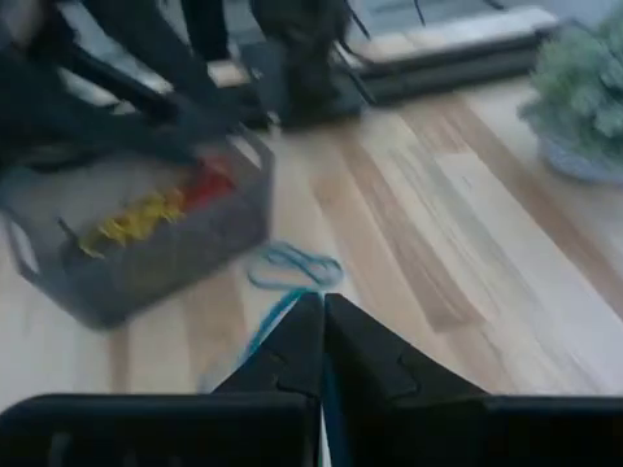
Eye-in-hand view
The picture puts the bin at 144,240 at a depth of 285 millimetres.
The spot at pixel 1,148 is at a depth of 127 millimetres.
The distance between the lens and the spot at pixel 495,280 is 342 millimetres.
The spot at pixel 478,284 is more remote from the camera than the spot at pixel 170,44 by 212 millimetres.
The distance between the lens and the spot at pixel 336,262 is 358 millimetres.
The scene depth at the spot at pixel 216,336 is 313 millimetres.
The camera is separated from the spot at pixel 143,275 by 304 millimetres.
